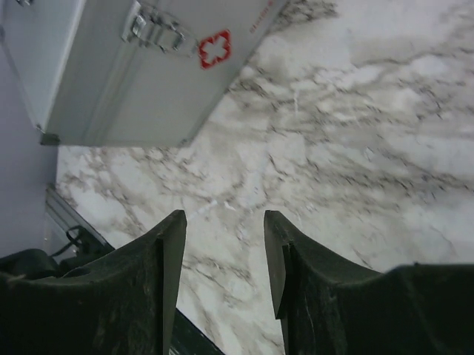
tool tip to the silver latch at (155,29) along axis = 13.9cm
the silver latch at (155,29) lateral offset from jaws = 5.1cm to the left
